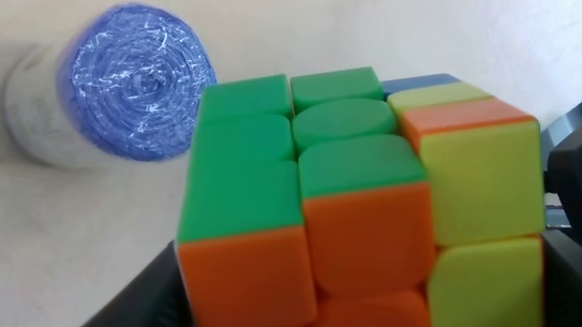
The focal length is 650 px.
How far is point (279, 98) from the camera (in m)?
0.134
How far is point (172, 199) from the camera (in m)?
0.390
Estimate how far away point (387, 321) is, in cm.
10.3
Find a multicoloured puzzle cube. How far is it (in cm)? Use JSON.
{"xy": [360, 248], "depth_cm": 9.8}
